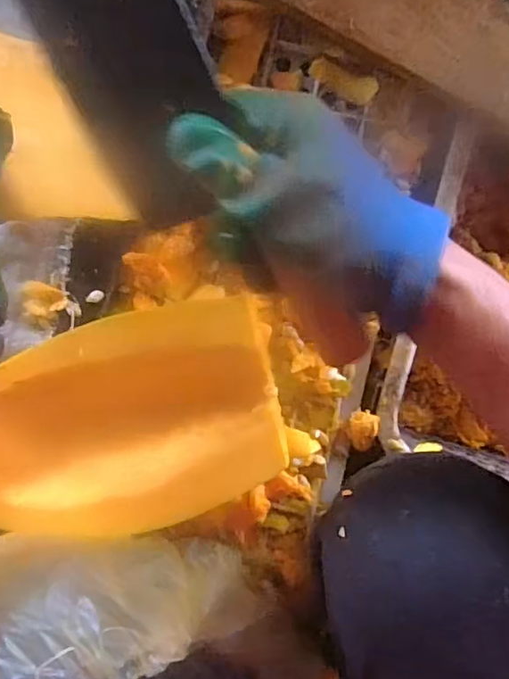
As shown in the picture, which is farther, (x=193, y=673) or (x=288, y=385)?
(x=288, y=385)

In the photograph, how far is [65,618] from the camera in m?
0.279

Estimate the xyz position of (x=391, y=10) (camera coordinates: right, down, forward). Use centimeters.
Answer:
(9.5, -23.0, 40.4)

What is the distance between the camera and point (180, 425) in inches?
15.52

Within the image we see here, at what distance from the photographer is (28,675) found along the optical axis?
10.36 inches

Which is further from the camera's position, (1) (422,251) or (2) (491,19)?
(2) (491,19)

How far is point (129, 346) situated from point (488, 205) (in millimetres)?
463

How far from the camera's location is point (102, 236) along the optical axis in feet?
1.346

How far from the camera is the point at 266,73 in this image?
1.405 feet

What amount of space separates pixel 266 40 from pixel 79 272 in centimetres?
21.9

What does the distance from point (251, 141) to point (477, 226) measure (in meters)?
0.472

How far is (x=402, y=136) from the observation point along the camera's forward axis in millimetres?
421

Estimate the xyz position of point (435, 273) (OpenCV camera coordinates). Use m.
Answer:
(0.071, -0.026, 0.227)

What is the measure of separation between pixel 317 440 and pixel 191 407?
0.098 meters

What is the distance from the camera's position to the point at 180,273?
0.418 meters

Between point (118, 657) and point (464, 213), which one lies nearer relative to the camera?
point (118, 657)

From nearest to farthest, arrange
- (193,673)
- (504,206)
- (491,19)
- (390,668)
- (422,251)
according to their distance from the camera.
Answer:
(422,251)
(390,668)
(193,673)
(491,19)
(504,206)

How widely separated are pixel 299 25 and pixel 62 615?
410mm

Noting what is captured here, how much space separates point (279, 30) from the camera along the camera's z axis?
1.376ft

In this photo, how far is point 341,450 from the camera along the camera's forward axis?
42.4cm

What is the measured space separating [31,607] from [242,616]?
14.8cm

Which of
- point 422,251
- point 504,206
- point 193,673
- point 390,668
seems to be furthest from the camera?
point 504,206

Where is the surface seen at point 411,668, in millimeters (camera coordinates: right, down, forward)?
(75, 159, 272)
